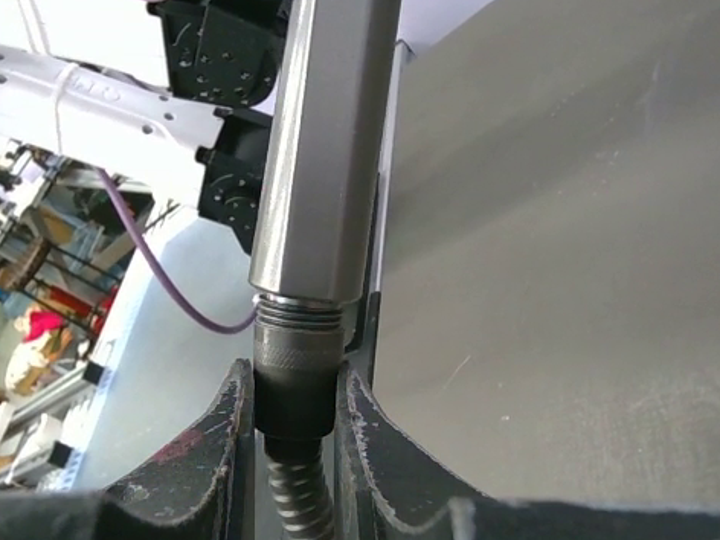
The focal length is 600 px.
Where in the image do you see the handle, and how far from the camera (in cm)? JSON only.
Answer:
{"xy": [328, 110], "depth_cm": 13.1}

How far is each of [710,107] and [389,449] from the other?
0.334m

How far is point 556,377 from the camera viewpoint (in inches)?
12.42

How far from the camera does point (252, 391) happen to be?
0.392ft

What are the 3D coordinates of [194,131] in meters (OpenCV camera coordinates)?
(-0.116, -0.096, 0.414)

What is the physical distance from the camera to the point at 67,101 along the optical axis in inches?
15.38

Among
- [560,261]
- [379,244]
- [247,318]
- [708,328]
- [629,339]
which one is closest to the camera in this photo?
[708,328]

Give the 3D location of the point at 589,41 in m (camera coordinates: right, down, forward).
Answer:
(0.166, -0.165, 0.451)

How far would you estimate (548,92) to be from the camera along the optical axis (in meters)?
0.453

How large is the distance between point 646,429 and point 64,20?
0.374 m

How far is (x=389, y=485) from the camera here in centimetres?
7.7

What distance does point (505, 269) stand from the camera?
15.14 inches

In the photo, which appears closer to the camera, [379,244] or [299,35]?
[299,35]

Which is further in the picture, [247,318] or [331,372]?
[247,318]

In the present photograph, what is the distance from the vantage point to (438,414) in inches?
14.11

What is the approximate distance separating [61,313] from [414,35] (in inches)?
129.05

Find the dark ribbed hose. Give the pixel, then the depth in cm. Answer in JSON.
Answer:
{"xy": [298, 513], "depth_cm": 13.4}

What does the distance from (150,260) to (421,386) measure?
22.9 cm

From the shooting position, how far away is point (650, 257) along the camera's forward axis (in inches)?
12.46
